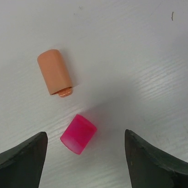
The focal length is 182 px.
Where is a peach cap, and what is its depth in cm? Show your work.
Position in the image: (55, 71)
Edge pixels: (47, 51), (64, 96)
Size in the image = √((64 - 47)² + (96 - 51)²) = 48 px
Actual size ≈ 4.6 cm
Distance = focal length × actual size / size in the image = 182 × 4.6 / 48 = 17.4 cm
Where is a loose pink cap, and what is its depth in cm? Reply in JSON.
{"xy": [78, 134], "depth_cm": 17.4}
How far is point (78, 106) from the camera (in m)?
0.185
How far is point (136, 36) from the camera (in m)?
0.171
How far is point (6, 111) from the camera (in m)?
0.199
